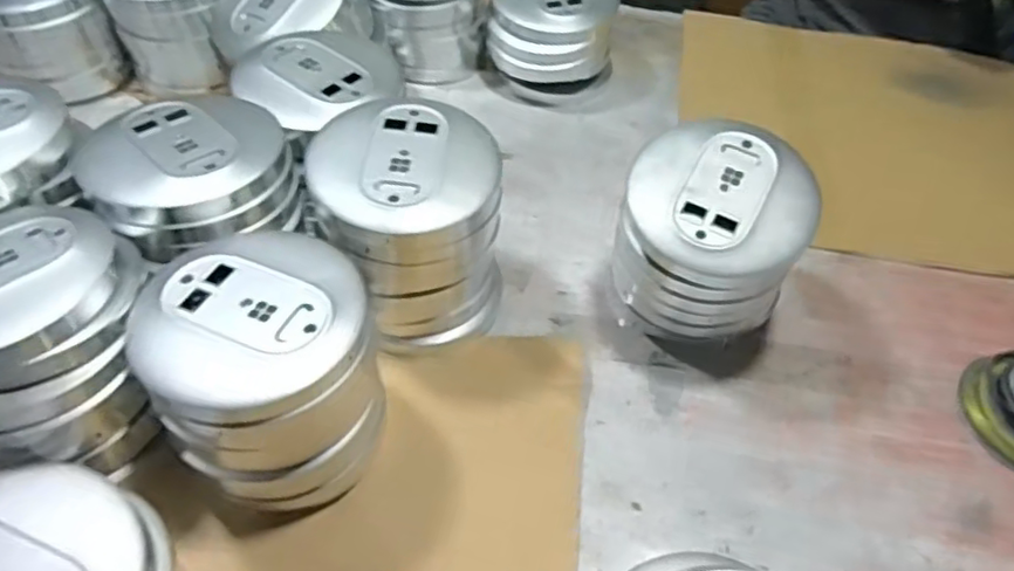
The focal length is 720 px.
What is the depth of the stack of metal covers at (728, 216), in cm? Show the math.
Opposite edges: (715, 119), (715, 339)
Physical size ≈ 17.3 cm
Apparent size = 339 - 119 = 220 px
Depth = focal length · physical size / apparent size = 720 · 17.3 / 220 = 56.6 cm
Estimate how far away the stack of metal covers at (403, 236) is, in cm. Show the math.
Opposite edges: (403, 98), (403, 345)
Physical size ≈ 19.2 cm
Apparent size = 345 - 98 = 247 px
Depth = focal length · physical size / apparent size = 720 · 19.2 / 247 = 56.0 cm
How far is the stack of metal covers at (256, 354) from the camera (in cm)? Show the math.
Opposite edges: (262, 231), (264, 511)
Physical size ≈ 18.3 cm
Apparent size = √((264 - 262)² + (511 - 231)²) = 280 px
Depth = focal length · physical size / apparent size = 720 · 18.3 / 280 = 47.1 cm
